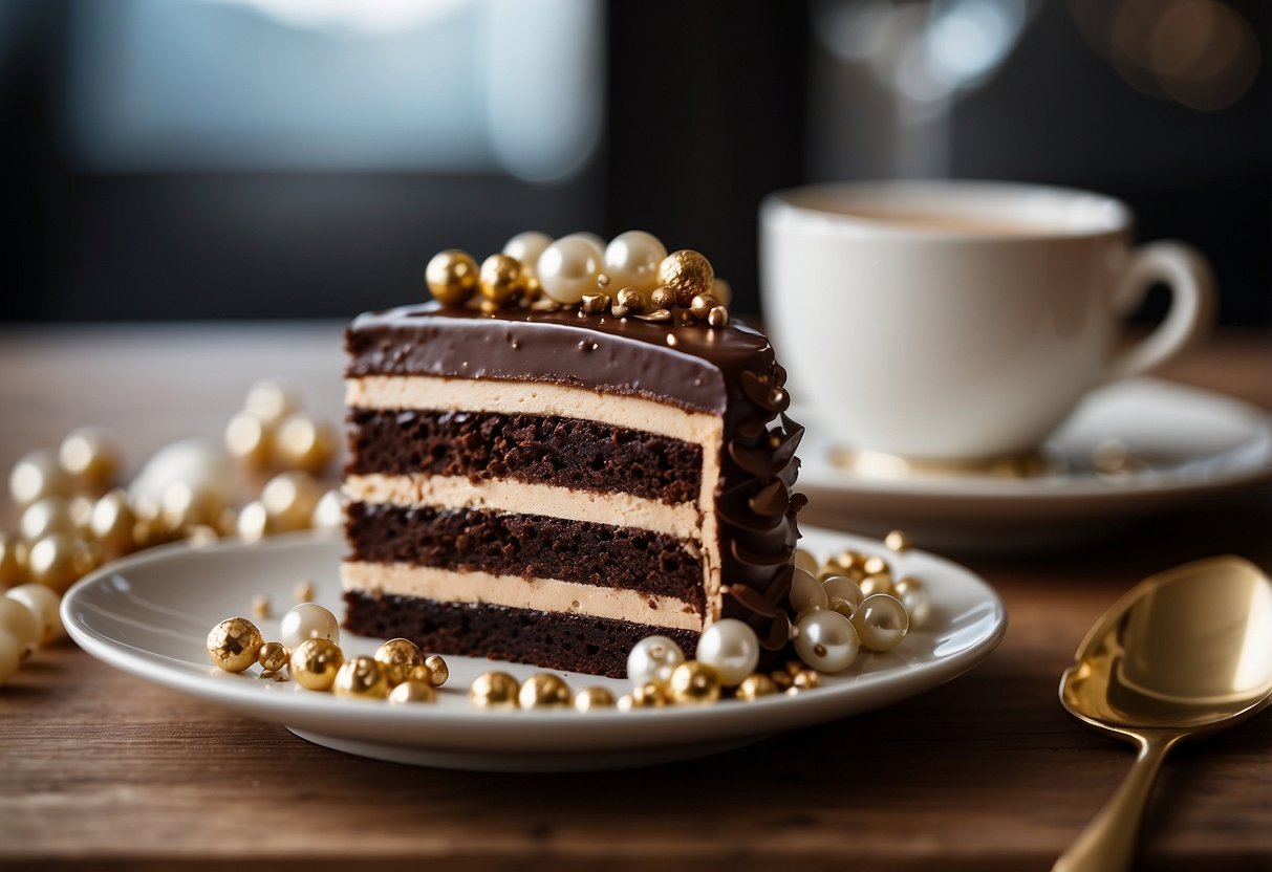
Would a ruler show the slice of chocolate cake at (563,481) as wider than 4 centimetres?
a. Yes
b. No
a
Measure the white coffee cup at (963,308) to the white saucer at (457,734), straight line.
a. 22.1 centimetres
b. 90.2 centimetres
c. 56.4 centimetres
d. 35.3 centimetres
a
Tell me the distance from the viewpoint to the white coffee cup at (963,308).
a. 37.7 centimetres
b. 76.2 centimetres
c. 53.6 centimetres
c
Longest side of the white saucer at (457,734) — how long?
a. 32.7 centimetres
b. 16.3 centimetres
b
